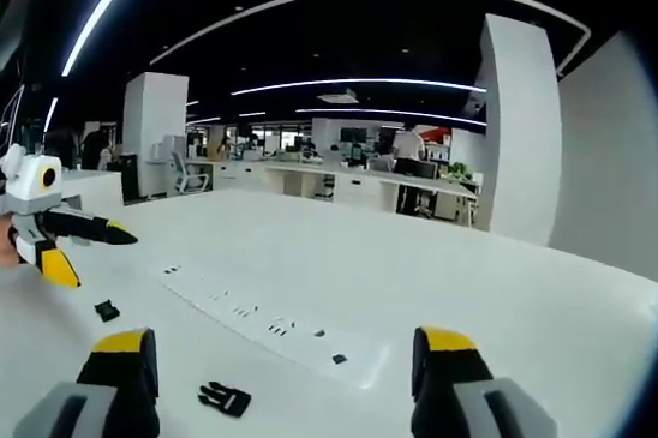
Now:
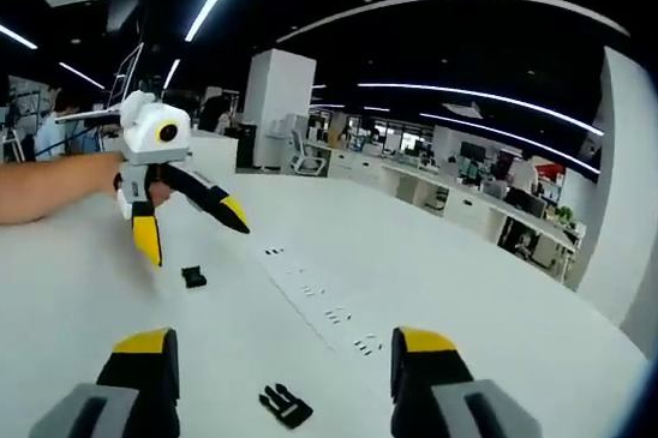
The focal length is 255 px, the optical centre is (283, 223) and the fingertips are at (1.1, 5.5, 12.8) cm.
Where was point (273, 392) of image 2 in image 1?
[209, 390]
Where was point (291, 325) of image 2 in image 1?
[205, 329]
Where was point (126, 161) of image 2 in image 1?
[17, 214]
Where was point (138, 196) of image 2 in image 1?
[37, 237]
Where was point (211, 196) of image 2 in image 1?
[96, 226]
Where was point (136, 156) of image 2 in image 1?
[26, 205]
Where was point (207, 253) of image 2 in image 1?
[112, 286]
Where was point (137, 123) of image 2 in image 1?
[20, 175]
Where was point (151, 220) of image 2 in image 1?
[57, 251]
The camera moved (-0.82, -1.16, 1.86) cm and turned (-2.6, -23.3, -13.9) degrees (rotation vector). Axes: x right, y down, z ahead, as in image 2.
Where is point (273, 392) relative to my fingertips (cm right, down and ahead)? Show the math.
In image 1: (209, 390)
Lens distortion: too large to triangulate
Depth by eye ≈ 13.5 cm
Right of the camera ≈ -0.6 cm
Down from the camera ≈ 10.7 cm
From the fingertips = (right, down, depth) - fingertips = (-0.6, 10.7, 13.5) - (1.1, 5.5, 12.8) = (-1.7, 5.2, 0.7) cm
Is that point where the fingertips would close? no
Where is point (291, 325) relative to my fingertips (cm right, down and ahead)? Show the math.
In image 1: (205, 329)
Lens distortion: small
Corrected for the turn = (205, 329) rotated by (2.6, 23.3, 13.9) degrees = (290, 302)
Shift in y = 302 - 325 = -23 px
Pixels from centre = 302 - 223 = 79 px
Depth = (focal length · move down - pixels from centre · move ahead) / shift = (255 · (-1.16) - 79 · 1.86) / (-23) = (-295.8 - 146.94) / (-23) = -442.74 / (-23) = 19.2 cm
Right of the camera ≈ 0.7 cm
Down from the camera ≈ 8.2 cm
From the fingertips = (right, down, depth) - fingertips = (0.7, 8.2, 19.2) - (1.1, 5.5, 12.8) = (-0.4, 2.7, 6.4) cm
Is that point where the fingertips would close? no
